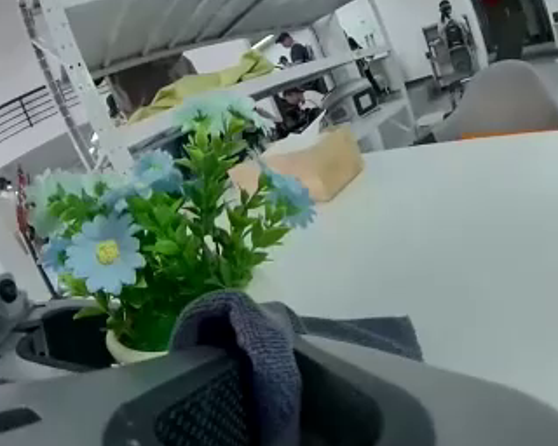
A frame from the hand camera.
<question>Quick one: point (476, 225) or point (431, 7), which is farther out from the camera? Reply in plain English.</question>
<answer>Between point (431, 7) and point (476, 225), the object deeper in the scene is point (431, 7).</answer>
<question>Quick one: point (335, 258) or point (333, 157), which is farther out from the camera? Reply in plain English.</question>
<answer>Between point (333, 157) and point (335, 258), the object deeper in the scene is point (333, 157).</answer>
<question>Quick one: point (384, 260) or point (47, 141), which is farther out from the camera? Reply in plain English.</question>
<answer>Between point (47, 141) and point (384, 260), the object deeper in the scene is point (47, 141).</answer>
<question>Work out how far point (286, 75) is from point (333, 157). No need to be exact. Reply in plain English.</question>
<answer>The vector from point (286, 75) to point (333, 157) has a length of 0.74 meters.</answer>
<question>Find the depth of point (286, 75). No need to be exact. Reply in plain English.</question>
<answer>Judging by eye, point (286, 75) is 0.93 meters from the camera.</answer>
